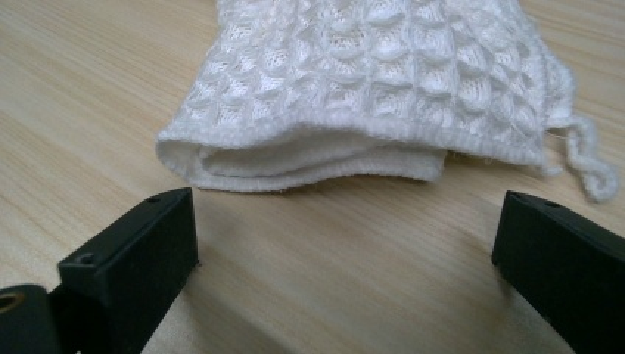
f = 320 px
What's the depth of the cloth at (369, 95) in this frame? Use a full sentence.
From the lens, the cloth at (369, 95) is about 3.1 inches away.
what depth is the surface at (59, 133) at
Use a full sentence.
The camera's distance to the surface at (59, 133) comes out to 4.7 inches.
What's the distance from my viewpoint to the surface at (208, 67)? Use a full sentence.
Along the camera's viewing axis, the surface at (208, 67) is 4.1 inches out.
How far from the cloth at (369, 95) is the surface at (419, 53)? Use a full sentence.
The straight-line distance between the surface at (419, 53) and the cloth at (369, 95) is 0.7 inches.
